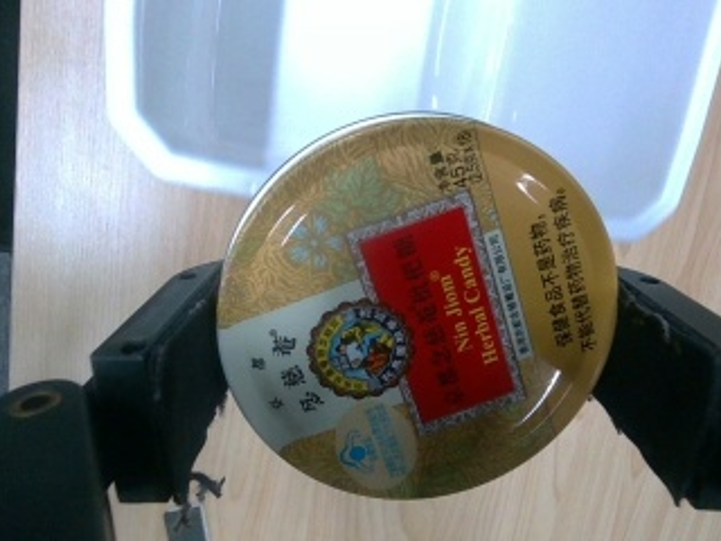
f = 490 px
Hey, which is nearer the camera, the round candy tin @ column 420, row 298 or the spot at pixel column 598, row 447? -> The round candy tin @ column 420, row 298 is the nearer one.
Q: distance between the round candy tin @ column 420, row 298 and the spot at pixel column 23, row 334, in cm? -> About 25.1 centimeters.
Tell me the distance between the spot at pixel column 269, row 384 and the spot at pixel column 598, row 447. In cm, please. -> About 34.7 centimeters.
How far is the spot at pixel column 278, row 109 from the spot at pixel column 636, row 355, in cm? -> Around 21.2 centimeters.
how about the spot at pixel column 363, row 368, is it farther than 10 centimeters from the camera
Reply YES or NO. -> NO
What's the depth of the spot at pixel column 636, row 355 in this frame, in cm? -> Roughly 8.4 centimeters.
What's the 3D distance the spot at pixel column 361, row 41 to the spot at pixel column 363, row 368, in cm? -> 21.6 centimeters
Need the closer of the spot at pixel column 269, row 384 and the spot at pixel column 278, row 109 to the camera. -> The spot at pixel column 269, row 384, it seems.
